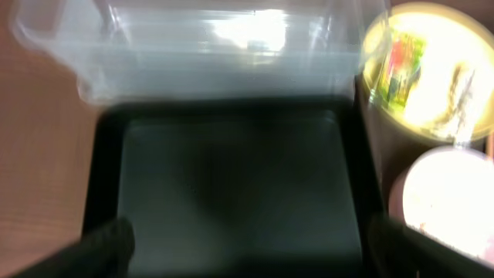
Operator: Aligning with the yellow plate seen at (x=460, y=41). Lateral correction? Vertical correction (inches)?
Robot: 11.1 right / 1.8 up
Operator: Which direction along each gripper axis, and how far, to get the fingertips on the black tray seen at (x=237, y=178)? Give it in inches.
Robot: 0.5 left / 3.4 down / 6.1 forward
